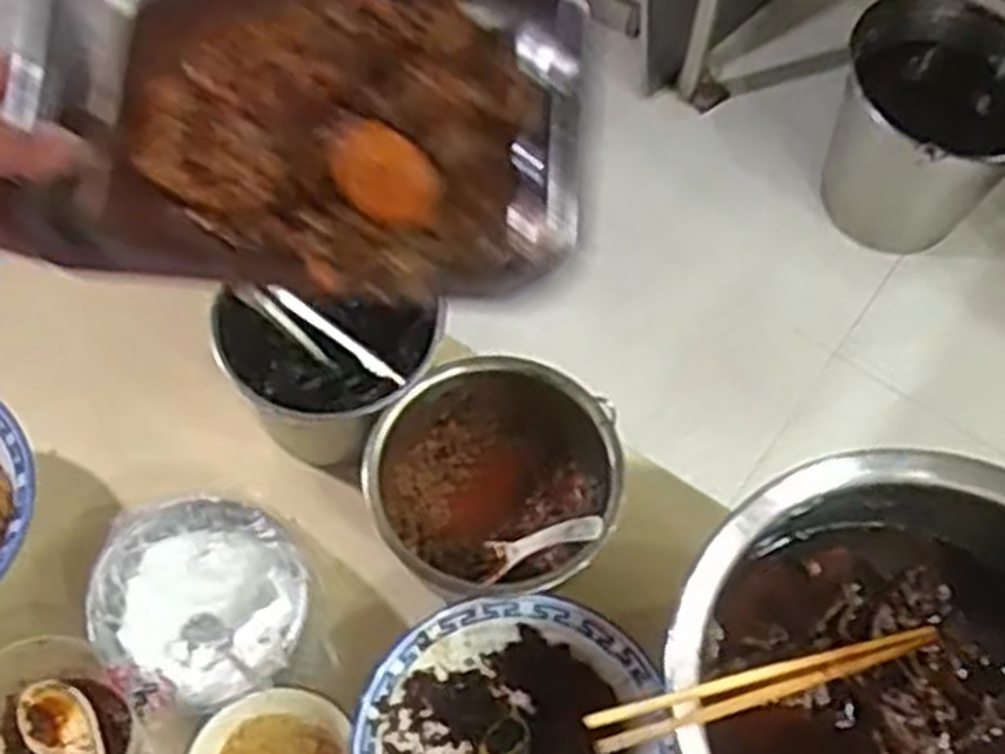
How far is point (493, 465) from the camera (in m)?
0.680
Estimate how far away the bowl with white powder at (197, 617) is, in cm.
69.2
